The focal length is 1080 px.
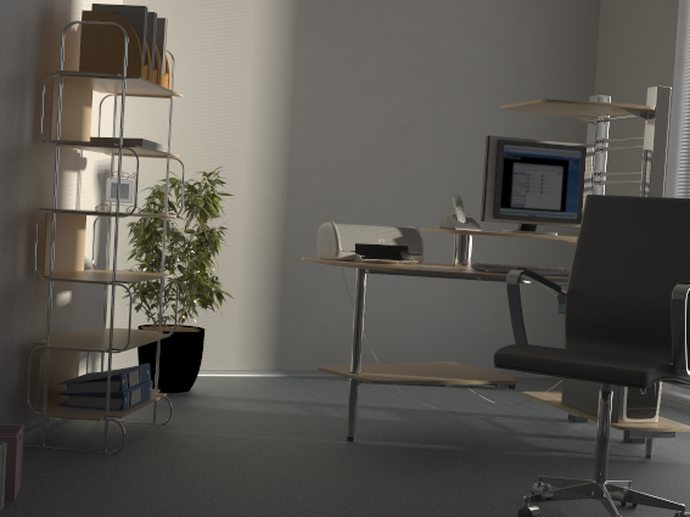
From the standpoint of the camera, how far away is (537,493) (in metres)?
3.62

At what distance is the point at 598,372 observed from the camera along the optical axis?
3.09 meters

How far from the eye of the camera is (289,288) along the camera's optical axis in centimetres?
609

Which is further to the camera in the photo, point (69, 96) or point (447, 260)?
point (447, 260)

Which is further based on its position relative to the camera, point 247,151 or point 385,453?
point 247,151

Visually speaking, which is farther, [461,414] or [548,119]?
[548,119]

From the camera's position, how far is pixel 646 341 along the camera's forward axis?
3527 millimetres

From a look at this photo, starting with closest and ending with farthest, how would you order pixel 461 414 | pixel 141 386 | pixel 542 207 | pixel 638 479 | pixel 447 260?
pixel 638 479 < pixel 141 386 < pixel 542 207 < pixel 461 414 < pixel 447 260

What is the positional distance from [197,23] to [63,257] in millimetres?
2049

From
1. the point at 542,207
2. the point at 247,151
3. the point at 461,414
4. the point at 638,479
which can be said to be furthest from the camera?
the point at 247,151

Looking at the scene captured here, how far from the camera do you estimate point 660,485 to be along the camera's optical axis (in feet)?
12.9

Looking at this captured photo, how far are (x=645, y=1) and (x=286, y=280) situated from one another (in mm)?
2623

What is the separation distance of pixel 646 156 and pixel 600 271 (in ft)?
4.10

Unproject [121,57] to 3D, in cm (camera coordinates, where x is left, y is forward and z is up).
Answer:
(85, 411, 76)

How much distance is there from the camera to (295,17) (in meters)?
6.02

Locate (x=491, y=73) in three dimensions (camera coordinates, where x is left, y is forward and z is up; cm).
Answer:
(-87, 644, 111)

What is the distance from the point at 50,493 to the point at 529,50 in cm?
423

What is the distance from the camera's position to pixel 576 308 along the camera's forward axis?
144 inches

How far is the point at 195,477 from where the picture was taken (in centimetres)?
369

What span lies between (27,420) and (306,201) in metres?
2.37

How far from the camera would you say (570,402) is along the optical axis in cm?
475

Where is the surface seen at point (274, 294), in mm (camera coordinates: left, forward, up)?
(395, 6070, -205)

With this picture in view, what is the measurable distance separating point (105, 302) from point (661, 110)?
2.52m
